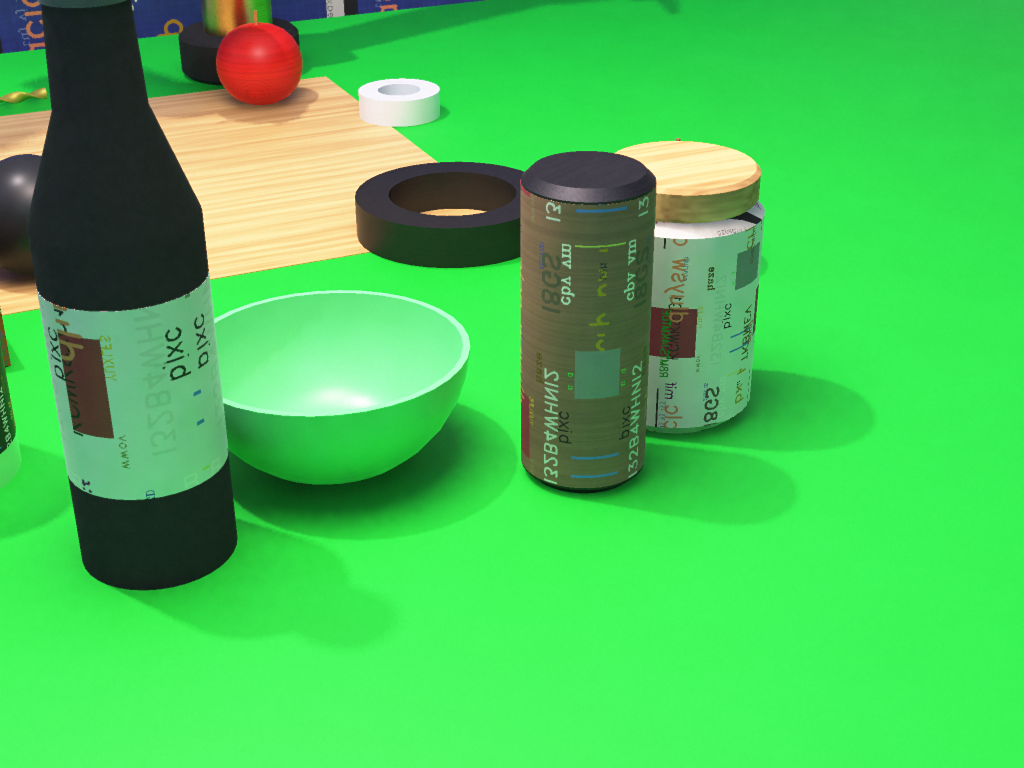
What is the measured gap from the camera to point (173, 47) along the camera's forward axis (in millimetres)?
1267

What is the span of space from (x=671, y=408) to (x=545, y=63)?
642 millimetres

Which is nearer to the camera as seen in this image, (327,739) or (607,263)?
(327,739)

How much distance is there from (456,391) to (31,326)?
278 millimetres

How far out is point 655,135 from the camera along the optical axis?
1040 mm

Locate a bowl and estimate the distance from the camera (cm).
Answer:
(334, 374), 66.9 cm

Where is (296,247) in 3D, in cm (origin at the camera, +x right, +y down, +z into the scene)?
(-12.6, -8.0, 85.0)

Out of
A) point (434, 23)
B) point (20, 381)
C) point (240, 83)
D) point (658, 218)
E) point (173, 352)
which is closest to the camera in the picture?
point (173, 352)

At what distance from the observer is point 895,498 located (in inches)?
23.71

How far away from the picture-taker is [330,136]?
1.038 m

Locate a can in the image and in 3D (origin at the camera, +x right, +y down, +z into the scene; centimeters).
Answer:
(585, 318), at (2.9, -2.6, 56.5)

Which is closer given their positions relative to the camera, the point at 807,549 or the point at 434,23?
the point at 807,549

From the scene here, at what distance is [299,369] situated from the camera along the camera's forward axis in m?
0.666

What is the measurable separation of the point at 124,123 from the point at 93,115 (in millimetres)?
10

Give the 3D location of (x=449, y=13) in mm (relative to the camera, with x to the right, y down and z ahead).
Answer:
(-59, -352, 1378)

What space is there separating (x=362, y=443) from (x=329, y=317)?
113 mm

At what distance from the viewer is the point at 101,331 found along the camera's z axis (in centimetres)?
49.7

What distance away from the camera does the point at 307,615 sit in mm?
532

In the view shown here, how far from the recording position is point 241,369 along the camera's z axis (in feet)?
2.132
